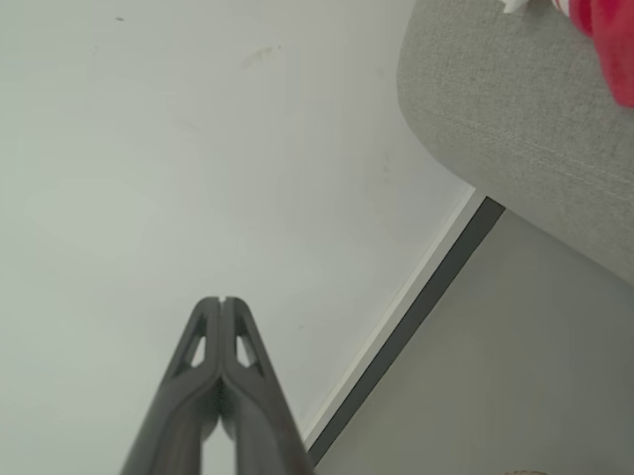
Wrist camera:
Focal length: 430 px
The distance between the lens and point (332, 359) is 784 mm.
The distance between the lens and point (329, 433) is 862 mm.
The distance between the lens and point (423, 403) is 726 mm.
The distance between the lens and point (202, 52) is 520 mm.
The distance between the lens and point (440, 208) is 702 mm.
The distance between the lens and point (224, 48) is 525 mm.
A straight line from point (624, 215) to point (440, 208) would be 475 mm long.
